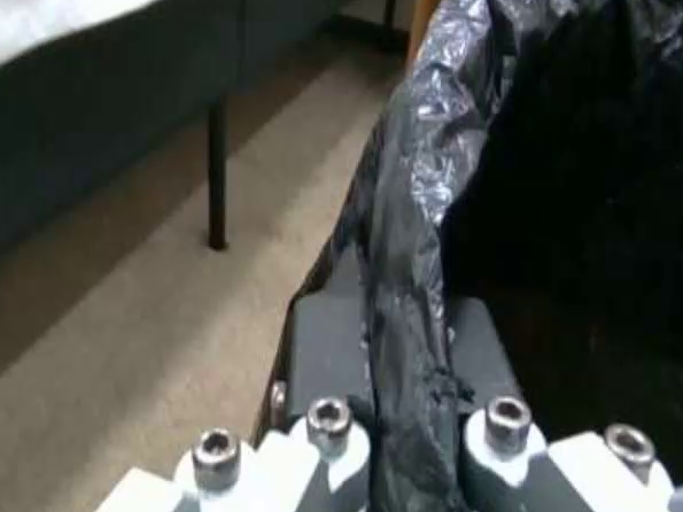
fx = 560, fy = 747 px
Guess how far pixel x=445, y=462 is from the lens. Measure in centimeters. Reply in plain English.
Maybe 8.7 centimetres.
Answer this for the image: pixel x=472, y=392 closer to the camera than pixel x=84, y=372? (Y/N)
Y
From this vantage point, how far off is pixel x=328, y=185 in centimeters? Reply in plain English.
99.4 centimetres from the camera.
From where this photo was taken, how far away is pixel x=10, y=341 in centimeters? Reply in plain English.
Estimated at 62.0 centimetres.
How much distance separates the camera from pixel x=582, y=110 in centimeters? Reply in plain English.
Looks like 17.8 centimetres.
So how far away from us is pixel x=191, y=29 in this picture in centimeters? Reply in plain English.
About 58.0 centimetres.
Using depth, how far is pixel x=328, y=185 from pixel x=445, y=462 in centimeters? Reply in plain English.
approx 91.6 centimetres
